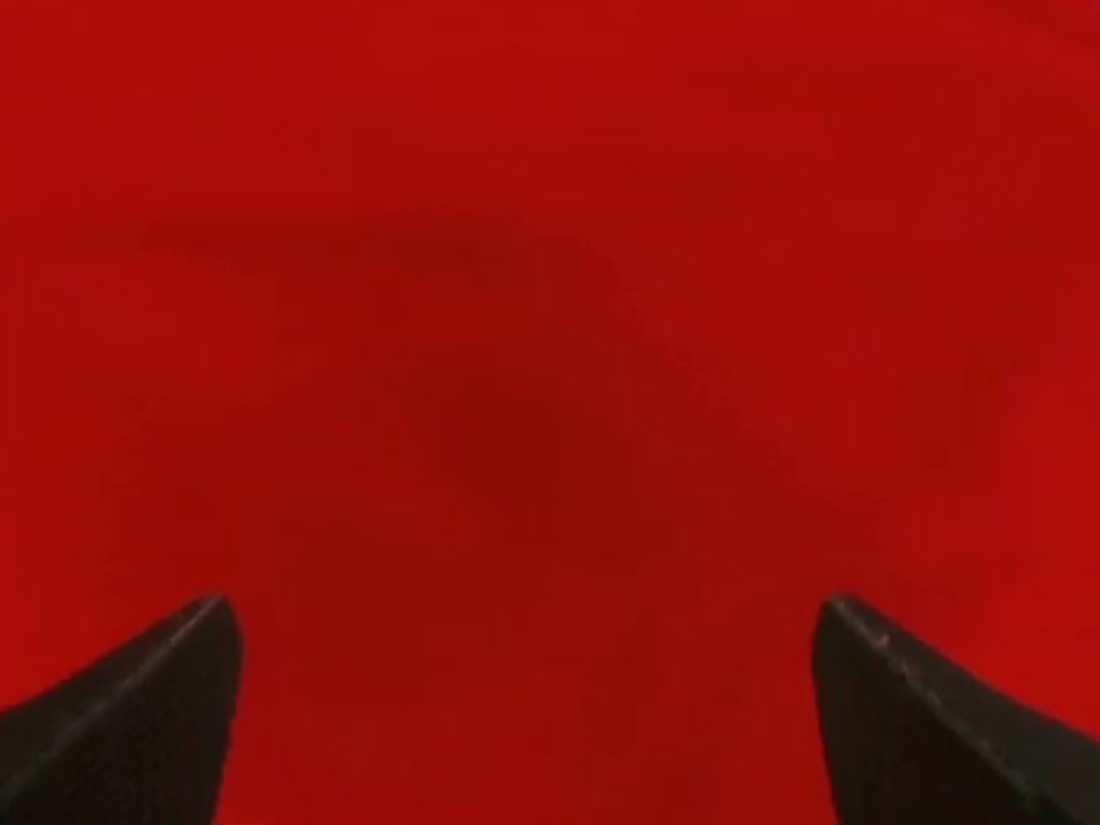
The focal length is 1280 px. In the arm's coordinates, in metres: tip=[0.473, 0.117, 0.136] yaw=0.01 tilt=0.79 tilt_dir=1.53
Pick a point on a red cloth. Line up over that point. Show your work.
Red cloth: at (121, 153)
Spot straight below the gripper: (500, 504)
Gap right in the picture ~ -0.076 m
Gap up in the picture ~ 0.071 m
Picture right, in the arm's axes = (cos(yaw), sin(yaw)) = (cos(0.01), sin(0.01)) = (1.000, 0.010)
Picture up, in the arm's axes = (-sin(yaw), cos(yaw)) = (-0.010, 1.000)
Move = gap right * picture right + gap up * picture up = -0.076 * (1.000, 0.010) + 0.071 * (-0.010, 1.000) = (-0.077, 0.070) m
New position = tip + move = (0.473, 0.117) + (-0.077, 0.070) = (0.396, 0.187) m
Length of the move = sqrt((-0.077)**2 + 0.070**2) = 0.104 m
Lined up before the move (within 0.02 m)? 0.104 >= 0.02, so no
